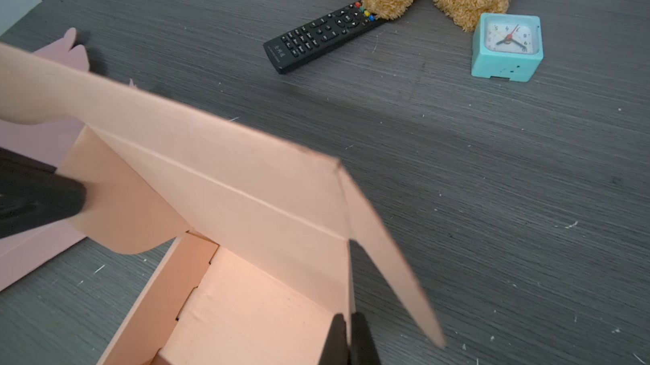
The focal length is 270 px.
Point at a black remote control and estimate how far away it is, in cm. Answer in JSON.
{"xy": [311, 40], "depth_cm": 31.3}
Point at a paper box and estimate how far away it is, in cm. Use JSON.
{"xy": [218, 343], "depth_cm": 20.8}
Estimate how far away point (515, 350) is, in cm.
19.3
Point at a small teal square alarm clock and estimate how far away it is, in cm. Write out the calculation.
Position in the image: (507, 43)
Opposite edges: (505, 77), (510, 14)
Size in the image = sqrt((510 - 505)**2 + (77 - 14)**2) = 63 px
Actual size ~ 6.5 cm
Distance from the camera = focal length * actual size / size in the image = 270 * 6.5 / 63 = 27.9 cm
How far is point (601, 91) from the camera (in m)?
0.275
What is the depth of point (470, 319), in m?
0.203
